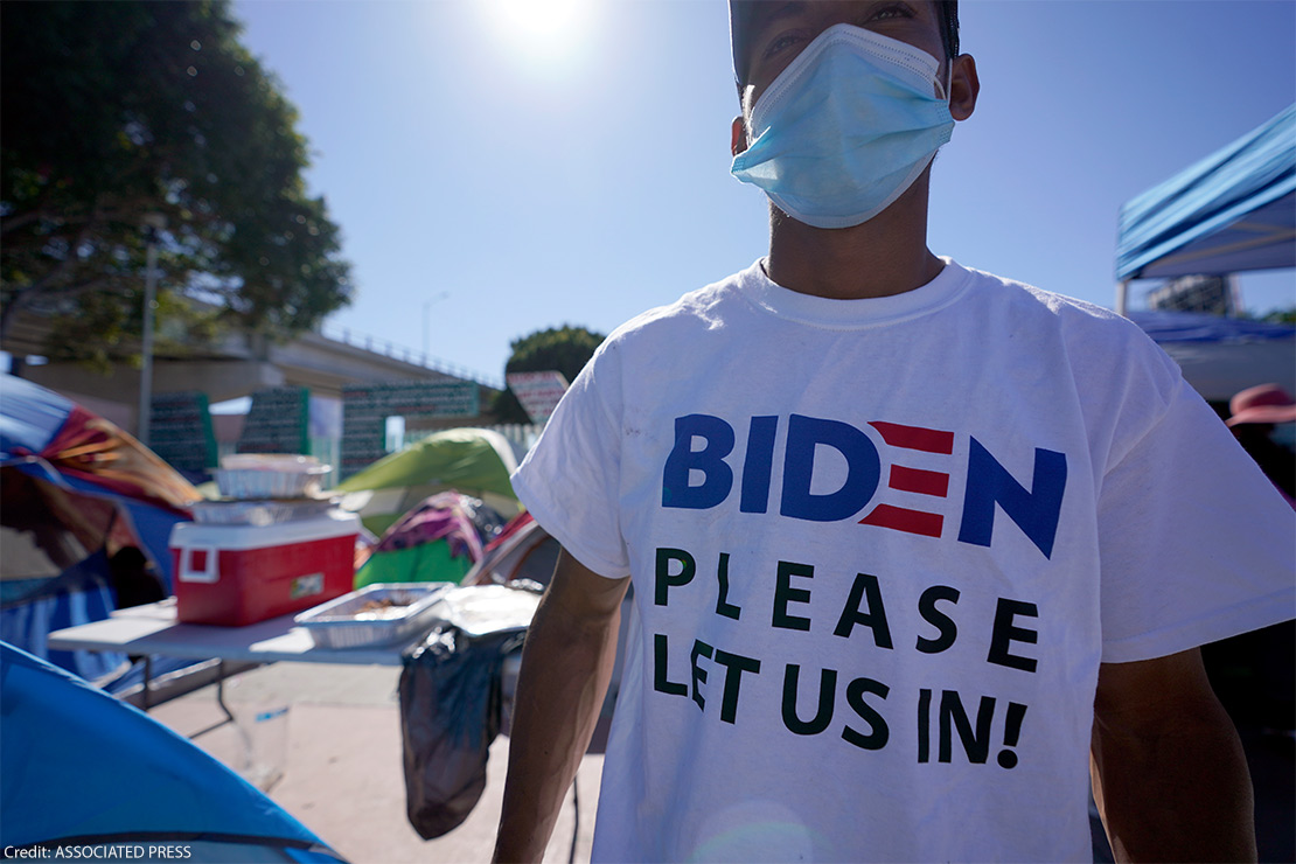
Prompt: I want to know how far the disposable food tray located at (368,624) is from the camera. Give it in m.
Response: 1.85

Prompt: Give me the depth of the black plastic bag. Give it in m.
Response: 1.89

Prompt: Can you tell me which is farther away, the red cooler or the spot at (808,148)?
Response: red cooler

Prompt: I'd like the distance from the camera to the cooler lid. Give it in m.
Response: 1.97

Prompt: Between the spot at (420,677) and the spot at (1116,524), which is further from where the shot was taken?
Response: spot at (420,677)

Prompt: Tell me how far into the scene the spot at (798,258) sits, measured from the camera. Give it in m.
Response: 1.05

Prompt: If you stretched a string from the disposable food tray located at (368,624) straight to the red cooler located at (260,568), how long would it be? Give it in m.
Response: 0.38

